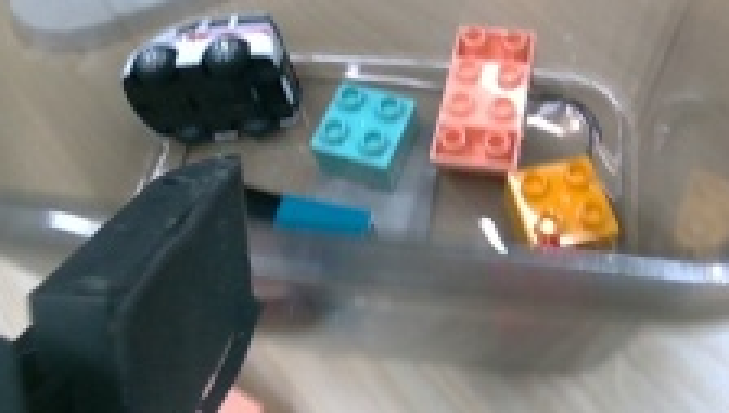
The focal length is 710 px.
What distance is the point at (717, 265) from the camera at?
Depth: 119 mm.
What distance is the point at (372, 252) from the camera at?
Depth: 132 mm.
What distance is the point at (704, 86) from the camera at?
Depth: 189 mm.
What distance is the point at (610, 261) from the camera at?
Depth: 122 mm.
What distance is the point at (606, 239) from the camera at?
Depth: 235 mm.
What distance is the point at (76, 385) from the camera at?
Depth: 70 mm.
